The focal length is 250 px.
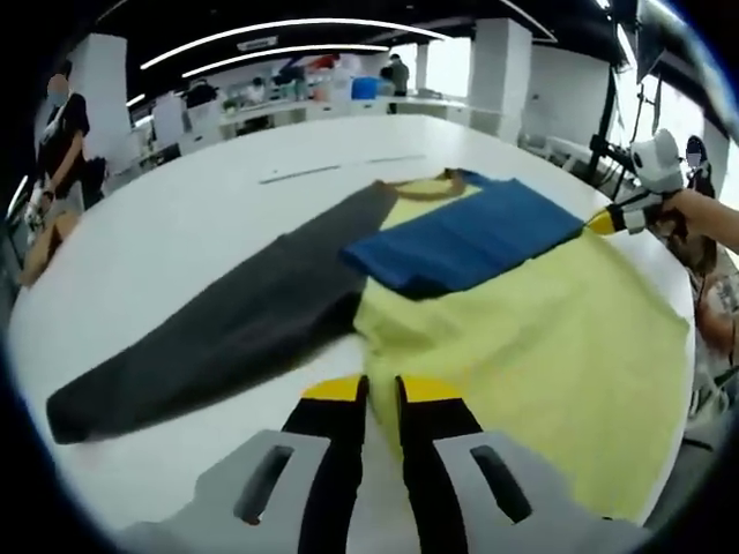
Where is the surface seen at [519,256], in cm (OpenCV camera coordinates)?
(12.6, -1.5, 19.6)

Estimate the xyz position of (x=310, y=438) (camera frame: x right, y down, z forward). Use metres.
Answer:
(-0.022, 0.051, 0.061)

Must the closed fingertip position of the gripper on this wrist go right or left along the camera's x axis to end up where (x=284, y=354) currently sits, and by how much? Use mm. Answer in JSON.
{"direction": "left", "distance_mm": 53}

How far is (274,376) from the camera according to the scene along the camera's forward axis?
12.2 centimetres

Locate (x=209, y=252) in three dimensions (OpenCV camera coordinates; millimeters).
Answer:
(-170, -21, 202)

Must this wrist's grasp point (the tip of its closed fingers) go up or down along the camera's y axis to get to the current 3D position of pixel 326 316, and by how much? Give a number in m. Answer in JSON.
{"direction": "up", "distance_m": 0.023}

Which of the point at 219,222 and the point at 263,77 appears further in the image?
the point at 263,77

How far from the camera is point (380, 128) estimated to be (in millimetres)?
612

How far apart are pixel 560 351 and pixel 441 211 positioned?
176 millimetres

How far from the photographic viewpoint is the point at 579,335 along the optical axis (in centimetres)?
13.8

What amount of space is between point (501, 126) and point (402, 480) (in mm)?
4246

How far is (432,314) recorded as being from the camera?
0.148 m

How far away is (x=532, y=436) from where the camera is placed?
0.093 meters

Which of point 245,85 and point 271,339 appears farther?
point 245,85

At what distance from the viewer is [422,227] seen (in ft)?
0.723

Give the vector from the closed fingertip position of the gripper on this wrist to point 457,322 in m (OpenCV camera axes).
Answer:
(0.051, -0.019, 0.021)

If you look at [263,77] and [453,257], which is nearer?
[453,257]

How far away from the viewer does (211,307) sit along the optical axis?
150mm

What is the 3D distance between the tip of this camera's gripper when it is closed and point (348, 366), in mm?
17

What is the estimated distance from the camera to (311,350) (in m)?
0.137

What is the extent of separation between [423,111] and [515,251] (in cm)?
307.5

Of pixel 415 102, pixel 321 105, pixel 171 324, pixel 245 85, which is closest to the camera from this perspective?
pixel 171 324

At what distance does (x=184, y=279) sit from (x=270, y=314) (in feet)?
0.373

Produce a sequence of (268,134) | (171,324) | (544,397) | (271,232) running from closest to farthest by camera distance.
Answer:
(544,397)
(171,324)
(271,232)
(268,134)

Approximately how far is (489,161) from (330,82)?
2082mm

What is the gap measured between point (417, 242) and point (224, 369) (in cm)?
17.3

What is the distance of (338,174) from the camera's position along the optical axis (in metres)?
0.334
